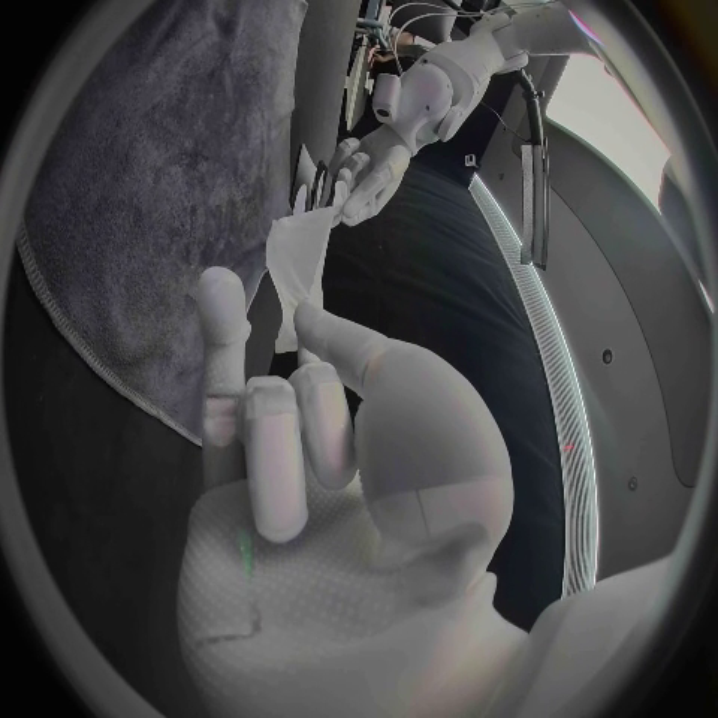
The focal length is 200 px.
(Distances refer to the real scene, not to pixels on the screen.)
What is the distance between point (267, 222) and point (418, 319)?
958 millimetres

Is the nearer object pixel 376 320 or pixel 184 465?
pixel 184 465

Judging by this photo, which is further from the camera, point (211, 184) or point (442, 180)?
point (442, 180)

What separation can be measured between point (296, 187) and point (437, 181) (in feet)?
7.614

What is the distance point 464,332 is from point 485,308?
316 millimetres

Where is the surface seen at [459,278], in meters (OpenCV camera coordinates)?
(0.748, -0.454, 1.265)

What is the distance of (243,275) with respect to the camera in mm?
207

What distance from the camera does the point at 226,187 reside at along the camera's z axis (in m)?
0.133

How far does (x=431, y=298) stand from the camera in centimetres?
114.3

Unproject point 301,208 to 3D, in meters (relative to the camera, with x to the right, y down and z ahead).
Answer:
(-0.112, -0.258, 0.376)

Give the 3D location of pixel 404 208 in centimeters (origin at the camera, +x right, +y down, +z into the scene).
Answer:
(41.6, -99.3, 145.3)

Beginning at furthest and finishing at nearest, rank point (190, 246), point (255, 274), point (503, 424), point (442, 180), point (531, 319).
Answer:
point (442, 180) > point (531, 319) > point (503, 424) > point (255, 274) > point (190, 246)

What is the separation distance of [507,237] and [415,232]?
3.508 feet

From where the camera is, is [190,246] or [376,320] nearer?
[190,246]

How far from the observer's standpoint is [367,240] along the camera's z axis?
122.1cm

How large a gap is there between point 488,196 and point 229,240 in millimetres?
2674

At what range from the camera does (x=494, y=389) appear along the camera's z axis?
3.257ft

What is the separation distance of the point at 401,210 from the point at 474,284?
74.7cm

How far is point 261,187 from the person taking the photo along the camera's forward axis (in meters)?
0.191

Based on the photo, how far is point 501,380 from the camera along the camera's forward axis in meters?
1.022

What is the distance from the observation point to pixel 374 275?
1.122 metres

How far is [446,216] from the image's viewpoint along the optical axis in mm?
1561

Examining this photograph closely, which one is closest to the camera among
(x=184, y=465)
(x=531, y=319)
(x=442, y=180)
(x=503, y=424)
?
(x=184, y=465)
